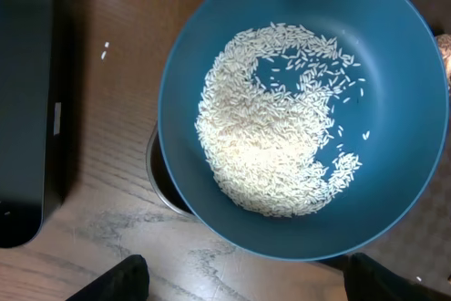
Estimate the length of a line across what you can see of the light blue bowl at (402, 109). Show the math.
Physical span ≈ 19.8 cm
Opposite edges: (158, 130), (445, 130)
Span in the image = 445 - 158 = 287 px
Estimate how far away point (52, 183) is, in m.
0.214
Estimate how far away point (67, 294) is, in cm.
25.8
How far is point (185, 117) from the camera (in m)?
0.215
